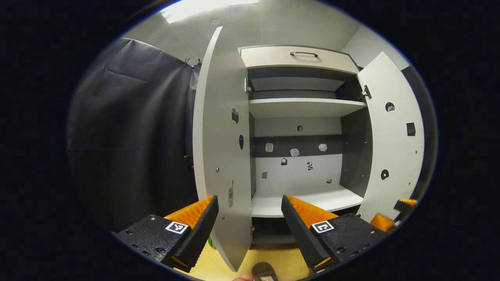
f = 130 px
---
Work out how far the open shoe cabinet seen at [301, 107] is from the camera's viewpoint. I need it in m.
0.440 meters
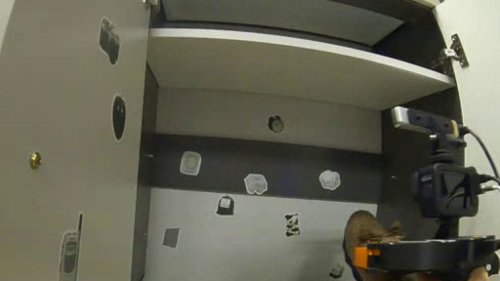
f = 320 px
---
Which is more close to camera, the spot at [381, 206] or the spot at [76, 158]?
the spot at [76, 158]
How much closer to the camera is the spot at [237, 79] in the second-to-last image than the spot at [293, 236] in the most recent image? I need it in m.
0.340 meters
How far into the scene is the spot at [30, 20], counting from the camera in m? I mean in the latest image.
0.095 meters
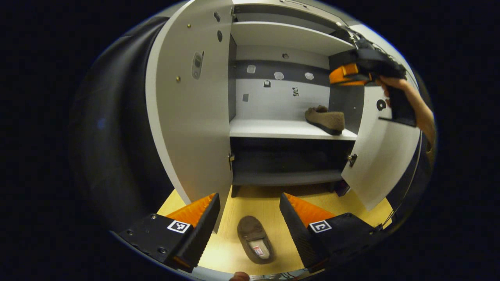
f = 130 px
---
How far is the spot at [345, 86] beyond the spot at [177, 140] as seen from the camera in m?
0.253 meters
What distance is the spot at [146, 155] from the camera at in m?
0.462 meters
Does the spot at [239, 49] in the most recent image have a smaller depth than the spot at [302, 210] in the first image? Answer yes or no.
no
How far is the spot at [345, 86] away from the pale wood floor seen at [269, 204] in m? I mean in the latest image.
0.642 meters
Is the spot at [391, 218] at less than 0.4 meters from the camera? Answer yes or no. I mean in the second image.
no
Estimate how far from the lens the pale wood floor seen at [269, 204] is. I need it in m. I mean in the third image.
0.423 meters
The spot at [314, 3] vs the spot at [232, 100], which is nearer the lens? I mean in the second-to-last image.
the spot at [314, 3]
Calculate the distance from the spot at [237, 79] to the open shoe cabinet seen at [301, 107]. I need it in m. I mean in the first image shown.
0.287 meters
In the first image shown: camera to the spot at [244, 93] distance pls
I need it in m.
0.336 meters
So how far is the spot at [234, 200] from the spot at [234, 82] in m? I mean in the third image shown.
0.559 meters
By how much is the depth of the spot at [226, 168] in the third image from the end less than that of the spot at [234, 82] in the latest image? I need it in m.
0.294 meters
